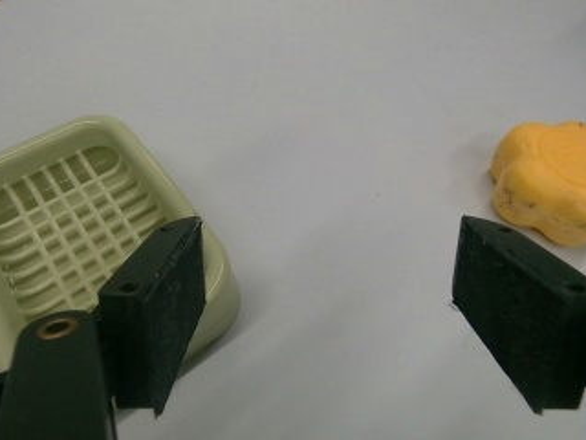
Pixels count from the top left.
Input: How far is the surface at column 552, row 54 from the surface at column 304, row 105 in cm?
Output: 19.3cm
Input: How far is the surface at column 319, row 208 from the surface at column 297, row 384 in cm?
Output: 8.7cm
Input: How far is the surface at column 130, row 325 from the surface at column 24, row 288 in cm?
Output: 12.3cm
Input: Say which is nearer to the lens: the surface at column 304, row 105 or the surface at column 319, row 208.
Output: The surface at column 319, row 208
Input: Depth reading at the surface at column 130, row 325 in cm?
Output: 6.7cm
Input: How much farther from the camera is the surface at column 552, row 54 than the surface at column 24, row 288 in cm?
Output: 13.2cm
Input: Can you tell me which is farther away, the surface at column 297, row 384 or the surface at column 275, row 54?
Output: The surface at column 275, row 54
